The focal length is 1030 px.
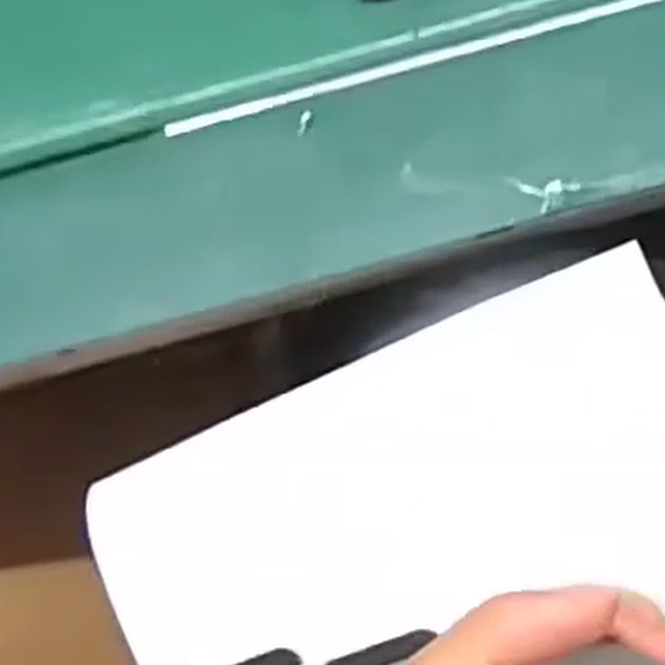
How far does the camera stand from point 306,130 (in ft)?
0.94

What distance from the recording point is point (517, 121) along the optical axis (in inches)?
10.92

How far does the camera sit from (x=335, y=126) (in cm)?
28.4

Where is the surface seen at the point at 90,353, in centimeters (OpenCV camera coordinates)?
(-6.6, 0.5, 29.2)

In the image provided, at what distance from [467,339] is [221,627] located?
10.7 centimetres

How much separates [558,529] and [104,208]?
0.521 feet

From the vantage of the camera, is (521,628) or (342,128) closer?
(521,628)

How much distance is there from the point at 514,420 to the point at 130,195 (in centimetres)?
12.7

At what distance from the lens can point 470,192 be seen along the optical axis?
280 millimetres

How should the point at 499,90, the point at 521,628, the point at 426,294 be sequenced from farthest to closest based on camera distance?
the point at 426,294 → the point at 499,90 → the point at 521,628

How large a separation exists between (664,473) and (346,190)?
119 mm

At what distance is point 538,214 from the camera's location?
0.909ft

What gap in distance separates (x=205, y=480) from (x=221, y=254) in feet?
0.21

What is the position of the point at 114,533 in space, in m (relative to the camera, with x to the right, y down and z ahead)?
(-0.060, 0.055, 0.299)

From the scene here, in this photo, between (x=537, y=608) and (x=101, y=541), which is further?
(x=101, y=541)

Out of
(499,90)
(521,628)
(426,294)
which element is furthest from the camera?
(426,294)

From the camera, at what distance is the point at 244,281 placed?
0.29 metres

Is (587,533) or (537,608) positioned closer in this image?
(537,608)

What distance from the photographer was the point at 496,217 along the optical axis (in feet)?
0.92

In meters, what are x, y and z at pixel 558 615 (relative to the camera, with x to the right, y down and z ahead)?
(0.043, 0.053, 0.195)

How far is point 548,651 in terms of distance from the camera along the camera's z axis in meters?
0.19

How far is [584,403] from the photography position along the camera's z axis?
28.9cm

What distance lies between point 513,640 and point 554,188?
129 millimetres
